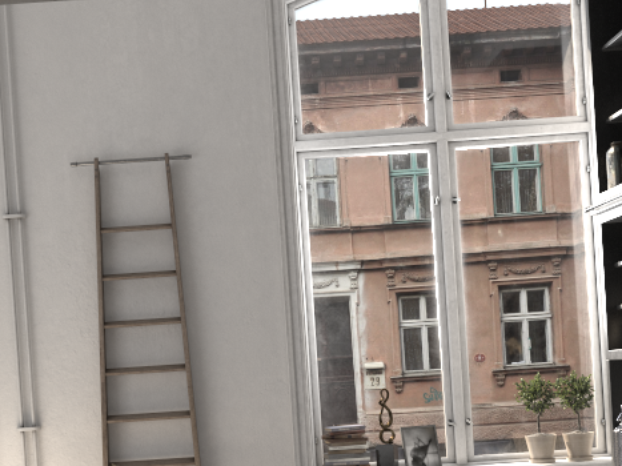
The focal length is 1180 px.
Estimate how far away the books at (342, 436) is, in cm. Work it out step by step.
Opposite edges: (323, 436), (366, 436)
Real span: about 24.8 cm
Apparent span = 366 - 323 = 43 px
Depth = focal length * real span / apparent span = 1180 * 24.8 / 43 = 680.6 cm
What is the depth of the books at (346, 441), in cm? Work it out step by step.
Opposite edges: (324, 442), (368, 442)
Real span: about 25.2 cm
Apparent span = 368 - 324 = 44 px
Depth = focal length * real span / apparent span = 1180 * 25.2 / 44 = 675.8 cm
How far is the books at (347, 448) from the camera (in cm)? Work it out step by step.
Opposite edges: (327, 448), (368, 446)
Real span: about 23.8 cm
Apparent span = sqrt((368 - 327)^2 + (448 - 446)^2) = 41 px
Depth = focal length * real span / apparent span = 1180 * 23.8 / 41 = 685.0 cm
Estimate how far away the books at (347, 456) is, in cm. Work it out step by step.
Opposite edges: (324, 456), (370, 456)
Real span: about 26.4 cm
Apparent span = 370 - 324 = 46 px
Depth = focal length * real span / apparent span = 1180 * 26.4 / 46 = 677.2 cm
